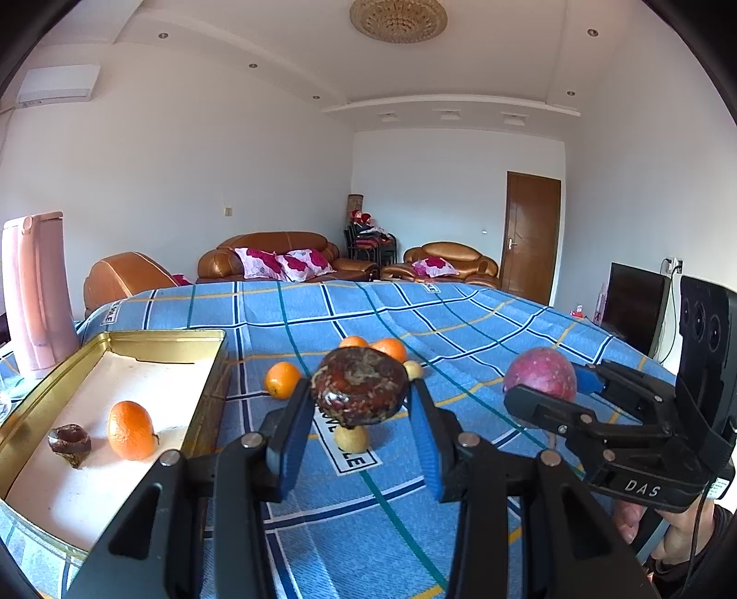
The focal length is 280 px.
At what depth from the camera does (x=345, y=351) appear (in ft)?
0.389

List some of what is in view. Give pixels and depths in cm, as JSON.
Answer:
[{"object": "blue checked cloth", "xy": [460, 323], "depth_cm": 49.8}, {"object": "gold tray", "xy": [152, 339], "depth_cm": 28.3}, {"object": "small yellow fruit", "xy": [351, 439], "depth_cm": 20.1}, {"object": "dark mottled brown fruit", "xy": [359, 387], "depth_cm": 10.3}]

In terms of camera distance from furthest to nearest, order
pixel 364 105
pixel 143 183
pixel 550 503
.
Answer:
pixel 364 105
pixel 143 183
pixel 550 503

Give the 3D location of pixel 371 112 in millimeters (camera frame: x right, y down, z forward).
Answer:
(174, -3041, 3422)

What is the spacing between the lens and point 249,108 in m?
2.370

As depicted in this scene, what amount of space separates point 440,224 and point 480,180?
98.0cm

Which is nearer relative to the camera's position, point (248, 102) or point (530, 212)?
point (248, 102)

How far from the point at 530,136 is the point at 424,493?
4905 mm

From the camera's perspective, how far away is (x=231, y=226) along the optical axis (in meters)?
2.700

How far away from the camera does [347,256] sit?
4.316 m

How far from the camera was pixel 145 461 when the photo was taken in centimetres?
14.7

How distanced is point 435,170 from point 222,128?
3144 mm

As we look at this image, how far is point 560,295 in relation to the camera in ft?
11.532

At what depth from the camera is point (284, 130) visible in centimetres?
292.3

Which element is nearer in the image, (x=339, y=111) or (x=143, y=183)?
(x=143, y=183)

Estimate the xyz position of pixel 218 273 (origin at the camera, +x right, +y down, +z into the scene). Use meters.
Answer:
(-1.291, -0.385, 2.318)

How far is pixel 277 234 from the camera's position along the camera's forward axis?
3066 mm

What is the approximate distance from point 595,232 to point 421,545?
422.6 cm
